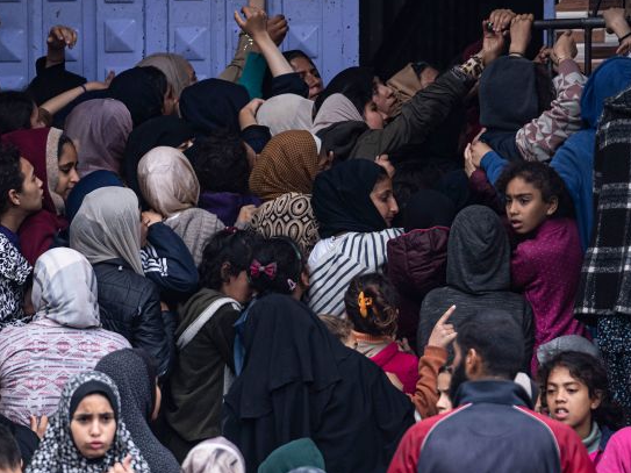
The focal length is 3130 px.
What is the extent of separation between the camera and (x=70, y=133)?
16419 mm

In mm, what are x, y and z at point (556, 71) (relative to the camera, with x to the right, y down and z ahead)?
(1244, -854, 16253)

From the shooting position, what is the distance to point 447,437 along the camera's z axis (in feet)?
30.1

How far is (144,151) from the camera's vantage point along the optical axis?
15.8 metres

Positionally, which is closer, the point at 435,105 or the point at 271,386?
the point at 271,386

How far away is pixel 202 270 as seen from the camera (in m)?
13.5

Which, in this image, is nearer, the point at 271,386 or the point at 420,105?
the point at 271,386

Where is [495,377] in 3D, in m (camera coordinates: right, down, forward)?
(0.54, 0.42, 9.48)

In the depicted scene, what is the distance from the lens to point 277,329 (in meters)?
11.7

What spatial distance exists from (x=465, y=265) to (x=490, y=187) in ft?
3.62

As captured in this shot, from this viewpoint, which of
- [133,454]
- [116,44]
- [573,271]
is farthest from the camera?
[116,44]

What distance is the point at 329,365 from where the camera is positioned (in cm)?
1147

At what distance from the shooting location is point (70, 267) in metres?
12.4

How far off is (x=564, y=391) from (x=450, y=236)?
1.63 meters

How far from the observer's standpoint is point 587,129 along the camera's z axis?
1368 centimetres

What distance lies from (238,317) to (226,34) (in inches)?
272

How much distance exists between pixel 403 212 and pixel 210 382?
1737 mm

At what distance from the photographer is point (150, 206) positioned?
14.7 m

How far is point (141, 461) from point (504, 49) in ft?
18.1

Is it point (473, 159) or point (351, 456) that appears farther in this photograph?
point (473, 159)

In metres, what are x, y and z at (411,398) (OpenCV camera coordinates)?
(0.38, 0.63, 12.32)

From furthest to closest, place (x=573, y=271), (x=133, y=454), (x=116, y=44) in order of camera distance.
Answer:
1. (x=116, y=44)
2. (x=573, y=271)
3. (x=133, y=454)

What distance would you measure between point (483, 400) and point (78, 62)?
1055cm
